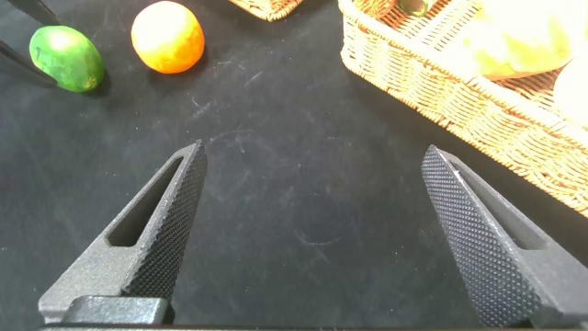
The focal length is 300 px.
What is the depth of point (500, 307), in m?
0.079
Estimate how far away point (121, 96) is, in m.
0.345
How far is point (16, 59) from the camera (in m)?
0.273
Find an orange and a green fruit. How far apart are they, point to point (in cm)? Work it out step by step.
Orange: pixel (166, 31), depth ~ 30.0 cm
Green fruit: pixel (64, 51), depth ~ 31.4 cm
Difference across the image ~ 11.6 cm
Depth difference = 31.4 - 30.0 = 1.4 cm
Total distance = sqrt(difference across the image**2 + depth difference**2) = sqrt(11.6**2 + 1.4**2) = 11.7 cm
